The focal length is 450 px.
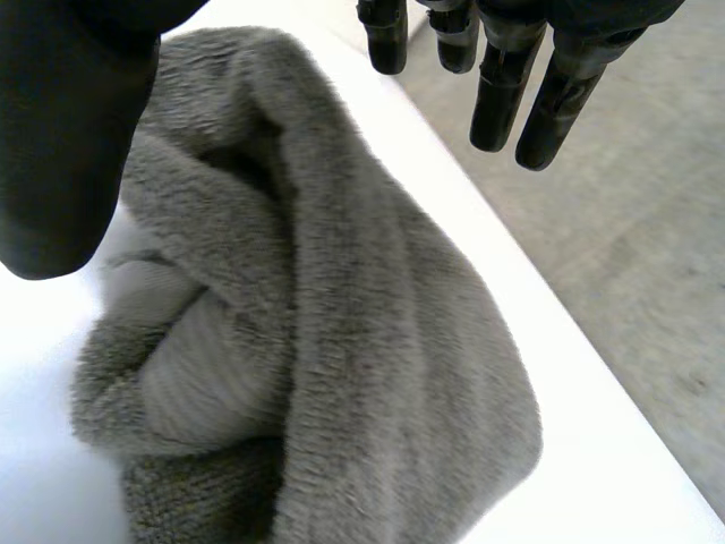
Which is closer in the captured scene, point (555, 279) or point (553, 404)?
point (553, 404)

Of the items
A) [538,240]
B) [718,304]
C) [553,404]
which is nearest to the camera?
[553,404]

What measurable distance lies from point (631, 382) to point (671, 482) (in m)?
0.133

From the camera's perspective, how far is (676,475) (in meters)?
0.508

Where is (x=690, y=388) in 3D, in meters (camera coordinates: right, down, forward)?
(0.409, 0.148, 0.544)

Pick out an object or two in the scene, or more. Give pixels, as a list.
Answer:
- towel (340,341)

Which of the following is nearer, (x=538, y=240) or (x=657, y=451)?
(x=657, y=451)

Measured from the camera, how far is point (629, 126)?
0.625 meters

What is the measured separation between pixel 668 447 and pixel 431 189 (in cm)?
43.9

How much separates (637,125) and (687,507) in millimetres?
478

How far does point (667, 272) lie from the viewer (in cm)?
57.3

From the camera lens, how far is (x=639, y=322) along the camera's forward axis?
58.9 centimetres

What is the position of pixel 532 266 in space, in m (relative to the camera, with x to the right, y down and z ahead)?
(0.270, -0.002, 0.690)

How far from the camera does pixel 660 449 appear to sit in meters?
0.531

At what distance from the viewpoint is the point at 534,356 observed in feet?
1.482

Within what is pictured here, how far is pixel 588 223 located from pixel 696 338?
0.655 ft

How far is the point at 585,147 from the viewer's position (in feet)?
2.173

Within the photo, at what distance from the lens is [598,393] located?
508mm
